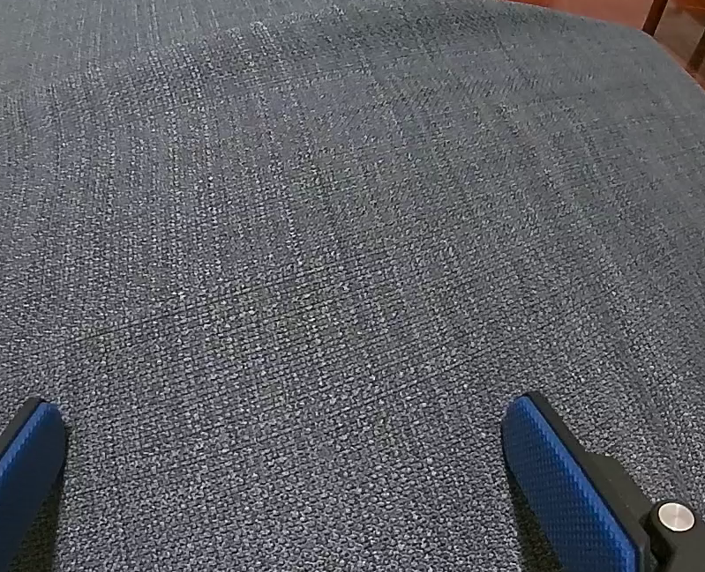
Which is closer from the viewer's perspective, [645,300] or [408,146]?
[645,300]

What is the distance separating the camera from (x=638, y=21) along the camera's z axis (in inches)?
54.51

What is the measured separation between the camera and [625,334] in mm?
133

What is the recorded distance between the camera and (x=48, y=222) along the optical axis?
5.39 inches

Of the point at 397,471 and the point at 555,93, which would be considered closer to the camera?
the point at 397,471

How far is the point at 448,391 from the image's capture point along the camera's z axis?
0.12m

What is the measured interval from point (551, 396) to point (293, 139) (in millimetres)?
105

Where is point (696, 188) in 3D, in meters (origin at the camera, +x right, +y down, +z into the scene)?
(0.129, -0.033, 0.169)

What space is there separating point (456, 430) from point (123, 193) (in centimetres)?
11.1

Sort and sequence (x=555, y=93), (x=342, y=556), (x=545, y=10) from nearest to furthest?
(x=342, y=556) < (x=555, y=93) < (x=545, y=10)

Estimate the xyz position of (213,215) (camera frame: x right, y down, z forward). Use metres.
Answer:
(-0.037, -0.019, 0.143)

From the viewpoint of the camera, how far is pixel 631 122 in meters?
0.18

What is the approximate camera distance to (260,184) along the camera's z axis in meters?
0.15

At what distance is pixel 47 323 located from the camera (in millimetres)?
120

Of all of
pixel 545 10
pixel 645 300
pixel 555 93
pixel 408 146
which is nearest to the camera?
pixel 645 300

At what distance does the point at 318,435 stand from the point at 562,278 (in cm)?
7.9

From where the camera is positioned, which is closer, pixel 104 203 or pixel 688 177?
pixel 104 203

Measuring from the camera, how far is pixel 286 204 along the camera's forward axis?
0.483 ft

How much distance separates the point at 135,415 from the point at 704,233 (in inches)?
7.14

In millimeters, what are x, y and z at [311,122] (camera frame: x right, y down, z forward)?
(-13, -52, 166)

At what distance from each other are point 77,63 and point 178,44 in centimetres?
4.6

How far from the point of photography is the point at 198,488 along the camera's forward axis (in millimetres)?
104

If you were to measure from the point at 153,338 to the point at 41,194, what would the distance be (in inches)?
2.57
